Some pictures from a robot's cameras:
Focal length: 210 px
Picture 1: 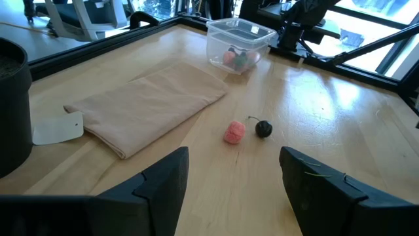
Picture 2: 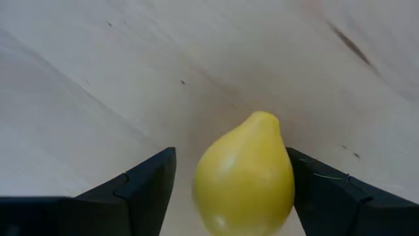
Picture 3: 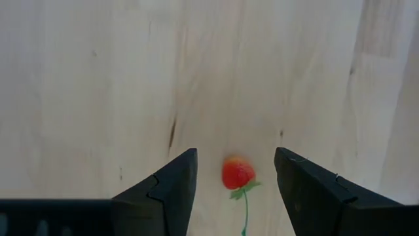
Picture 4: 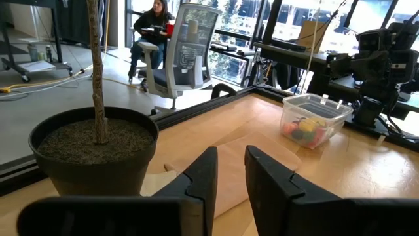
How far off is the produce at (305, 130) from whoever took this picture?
From the viewpoint of this photo, the produce at (305, 130) is 46.6 cm away.
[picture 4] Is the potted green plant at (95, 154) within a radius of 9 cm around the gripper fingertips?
no
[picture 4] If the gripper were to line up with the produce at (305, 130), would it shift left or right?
With the gripper as reference, the produce at (305, 130) sits to the right.
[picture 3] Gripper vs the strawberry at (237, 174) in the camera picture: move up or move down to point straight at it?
Going by the hand-eye camera, the hand must shift toward the strawberry at (237, 174) down.
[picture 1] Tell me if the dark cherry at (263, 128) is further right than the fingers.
yes
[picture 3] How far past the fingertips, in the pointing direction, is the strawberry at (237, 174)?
The forward distance from the fingertips along the gripper's axis to the strawberry at (237, 174) is 4.2 cm.
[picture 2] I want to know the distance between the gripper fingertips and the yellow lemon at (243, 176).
The Euclidean distance from the gripper fingertips to the yellow lemon at (243, 176) is 3.3 cm.
